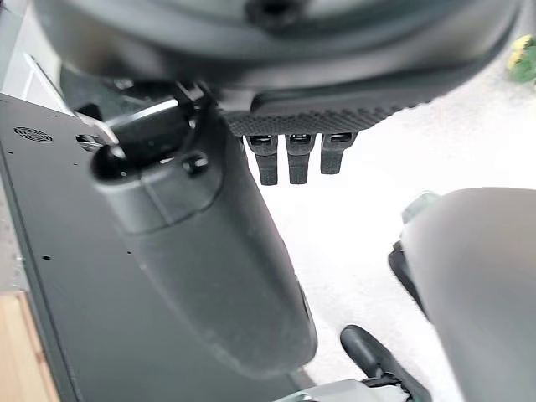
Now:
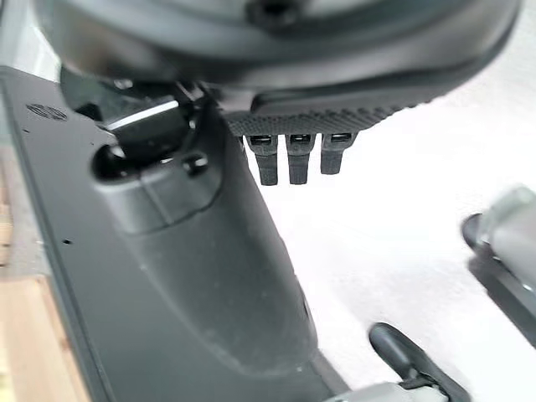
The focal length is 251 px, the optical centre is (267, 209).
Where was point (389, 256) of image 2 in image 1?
[356, 263]
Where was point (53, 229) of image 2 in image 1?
[32, 246]
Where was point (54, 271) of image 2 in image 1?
[32, 287]
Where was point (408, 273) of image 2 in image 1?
[373, 278]
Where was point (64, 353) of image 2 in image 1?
[40, 365]
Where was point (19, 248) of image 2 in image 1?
out of view
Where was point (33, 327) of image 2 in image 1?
[11, 339]
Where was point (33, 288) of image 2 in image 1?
[11, 303]
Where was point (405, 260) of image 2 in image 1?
[370, 265]
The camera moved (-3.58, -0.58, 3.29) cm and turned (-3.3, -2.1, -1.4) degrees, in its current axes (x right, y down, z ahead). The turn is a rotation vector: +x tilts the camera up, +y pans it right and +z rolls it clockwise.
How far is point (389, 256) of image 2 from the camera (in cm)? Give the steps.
Match in image 1: (356, 263)
Lens distortion: small
Corrected for the turn = (356, 263) rotated by (3.3, 2.1, 1.4) degrees = (364, 251)
Disparity in x = 364 - 389 = -25 px
Pixels from centre = 364 - 267 = 97 px
Depth = (focal length · move right - pixels from centre · move ahead) / disparity = (251 · (-3.58) - 97 · 3.29) / (-25) = (-898.58 - 319.13) / (-25) = -1217.71 / (-25) = 48.7 cm
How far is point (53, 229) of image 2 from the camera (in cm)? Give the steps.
Match in image 1: (32, 246)
Lens distortion: small
Corrected for the turn = (32, 246) rotated by (3.3, 2.1, 1.4) degrees = (49, 225)
Disparity in x = 49 - 53 = -4 px, too small to triangulate
Depth by eye ≈ 49.4 cm
